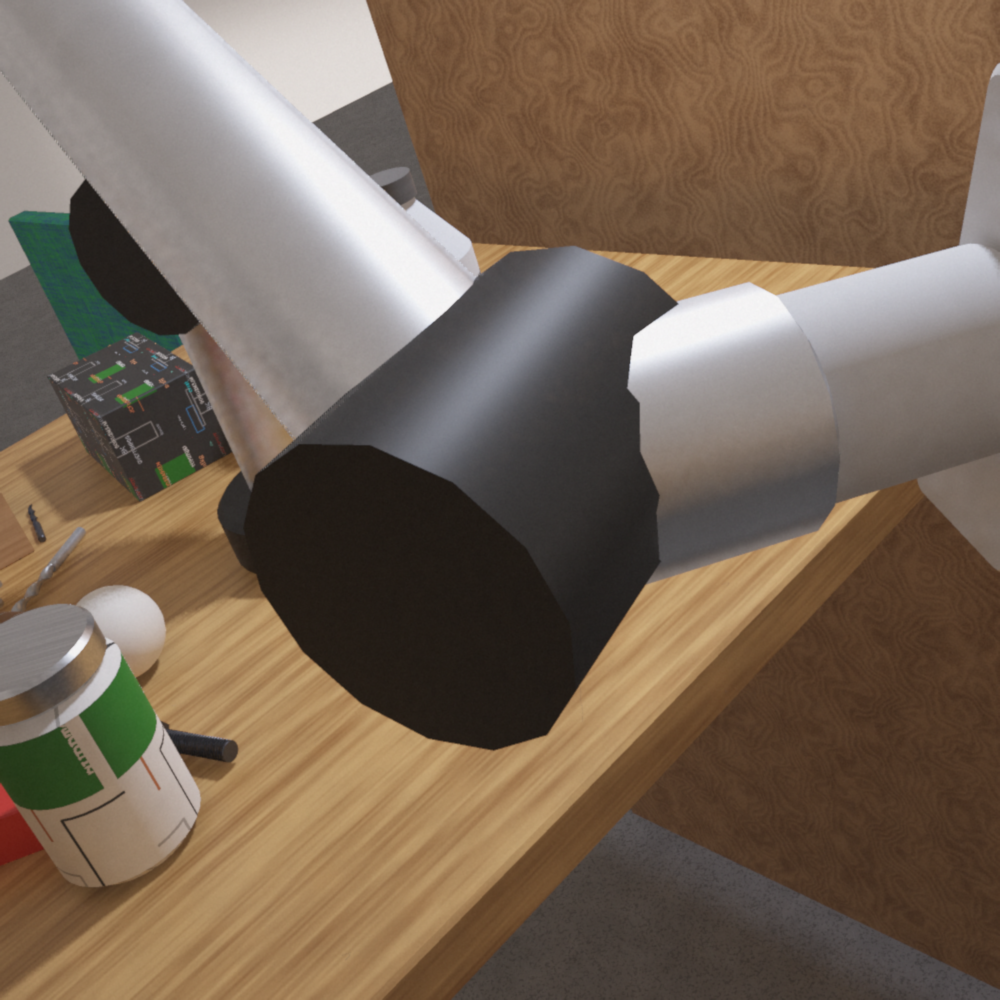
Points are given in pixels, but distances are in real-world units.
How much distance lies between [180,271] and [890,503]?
37.4 centimetres

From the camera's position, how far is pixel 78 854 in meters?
0.481

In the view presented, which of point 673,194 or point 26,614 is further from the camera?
point 673,194

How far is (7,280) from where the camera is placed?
5.023m

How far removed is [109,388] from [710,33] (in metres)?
0.481

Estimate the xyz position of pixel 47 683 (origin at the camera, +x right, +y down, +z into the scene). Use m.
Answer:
(-0.163, 0.066, 0.449)

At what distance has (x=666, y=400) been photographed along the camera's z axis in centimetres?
26.9

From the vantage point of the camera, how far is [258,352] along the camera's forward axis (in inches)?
12.15

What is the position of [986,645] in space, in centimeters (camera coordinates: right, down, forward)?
(39.7, 11.9, 101.5)

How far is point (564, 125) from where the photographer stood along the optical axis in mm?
1023

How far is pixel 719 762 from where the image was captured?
140.0 cm

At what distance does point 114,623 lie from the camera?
1.955ft

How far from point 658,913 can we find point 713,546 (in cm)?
128.7

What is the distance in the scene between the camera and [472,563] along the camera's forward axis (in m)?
0.243

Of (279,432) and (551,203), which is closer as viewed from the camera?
(279,432)

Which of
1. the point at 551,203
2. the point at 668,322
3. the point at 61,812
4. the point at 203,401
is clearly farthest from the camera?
the point at 551,203

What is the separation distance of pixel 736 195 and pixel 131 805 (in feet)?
2.162

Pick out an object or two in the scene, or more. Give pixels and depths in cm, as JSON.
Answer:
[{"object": "jar", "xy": [87, 750], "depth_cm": 46.2}, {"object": "box", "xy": [141, 414], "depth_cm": 78.0}]
